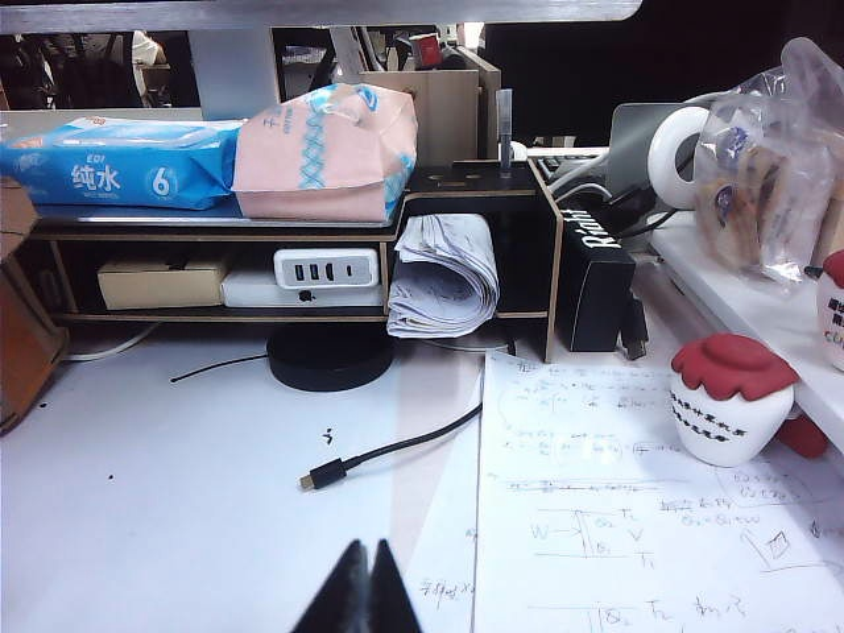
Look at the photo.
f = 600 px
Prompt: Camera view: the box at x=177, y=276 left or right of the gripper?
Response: left

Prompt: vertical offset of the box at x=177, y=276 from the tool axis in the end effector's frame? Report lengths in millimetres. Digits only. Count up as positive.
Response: -137

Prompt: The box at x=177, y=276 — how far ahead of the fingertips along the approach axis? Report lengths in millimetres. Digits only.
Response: 347

